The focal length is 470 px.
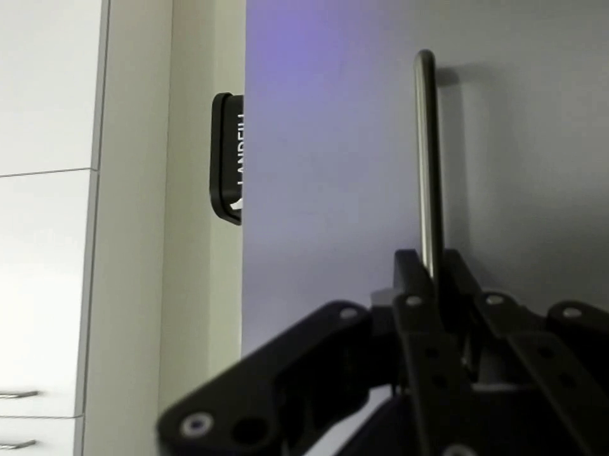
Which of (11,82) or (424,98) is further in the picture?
(11,82)

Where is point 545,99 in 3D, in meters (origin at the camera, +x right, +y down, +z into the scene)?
(0.090, -0.048, 0.168)

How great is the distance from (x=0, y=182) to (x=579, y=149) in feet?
3.34

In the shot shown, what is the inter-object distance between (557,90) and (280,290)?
13.0 centimetres

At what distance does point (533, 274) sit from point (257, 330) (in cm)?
10.6

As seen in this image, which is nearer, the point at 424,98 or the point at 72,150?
the point at 424,98

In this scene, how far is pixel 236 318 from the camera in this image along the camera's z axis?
43.04 inches

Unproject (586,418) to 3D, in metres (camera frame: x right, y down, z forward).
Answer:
(0.046, 0.031, 0.073)

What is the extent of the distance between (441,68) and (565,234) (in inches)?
3.14

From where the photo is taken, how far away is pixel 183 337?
111.5cm

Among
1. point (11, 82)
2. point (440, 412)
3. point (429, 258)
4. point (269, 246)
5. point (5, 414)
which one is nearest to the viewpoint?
point (440, 412)

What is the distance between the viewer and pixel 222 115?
676mm

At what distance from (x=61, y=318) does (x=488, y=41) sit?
860mm

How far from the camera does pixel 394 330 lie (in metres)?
0.12

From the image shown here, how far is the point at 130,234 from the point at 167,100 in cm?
39.2

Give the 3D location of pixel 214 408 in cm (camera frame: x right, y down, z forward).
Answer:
(-1.7, 3.4, 8.9)

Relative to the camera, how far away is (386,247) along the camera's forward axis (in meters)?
0.18

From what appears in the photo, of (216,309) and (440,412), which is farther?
(216,309)

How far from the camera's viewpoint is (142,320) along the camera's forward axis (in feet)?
3.42

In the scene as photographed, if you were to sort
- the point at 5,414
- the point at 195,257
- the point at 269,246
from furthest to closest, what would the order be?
the point at 195,257
the point at 5,414
the point at 269,246

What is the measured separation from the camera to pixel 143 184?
1.07 meters

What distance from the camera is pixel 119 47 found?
0.99 meters

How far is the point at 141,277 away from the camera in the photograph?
3.443 ft
